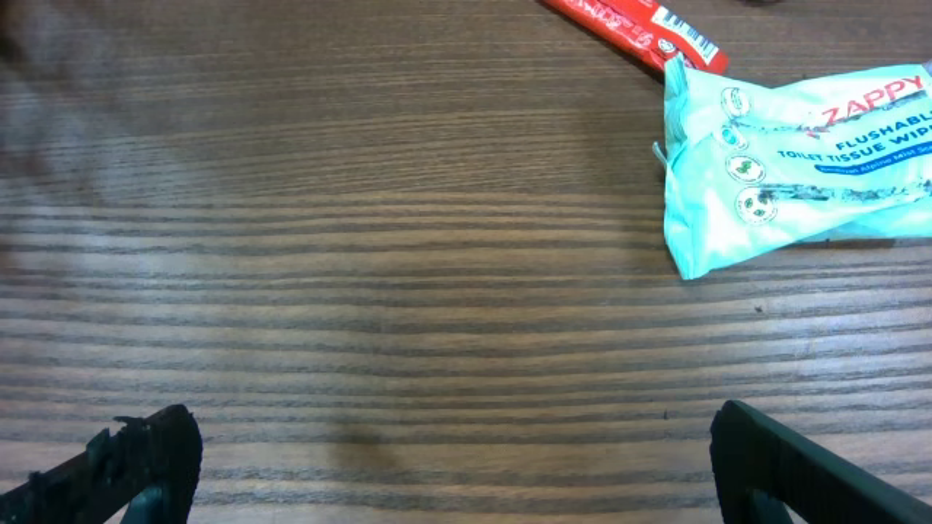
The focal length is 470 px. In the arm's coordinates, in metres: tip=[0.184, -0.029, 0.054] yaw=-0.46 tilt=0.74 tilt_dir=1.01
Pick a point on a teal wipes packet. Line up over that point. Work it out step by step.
Teal wipes packet: pixel (797, 160)
Spot straight below the gripper: (445, 417)
Offset right in the image ≈ 0.126 m
Offset up in the image ≈ 0.092 m
Image right, in the arm's axes = (cos(yaw), sin(yaw)) = (cos(-0.46), sin(-0.46)) = (0.896, -0.444)
Image up, in the arm's axes = (-sin(yaw), cos(yaw)) = (0.444, 0.896)
Move = offset right × image right + offset up × image up = 0.126 × (0.896, -0.444) + 0.092 × (0.444, 0.896) = (0.154, 0.026) m
New position = tip + move = (0.184, -0.029) + (0.154, 0.026) = (0.338, -0.003) m
Length of the move = √(0.154² + 0.026²) = 0.156 m
Lined up before the move (within 0.02 m)? 0.156 ≥ 0.02, so no
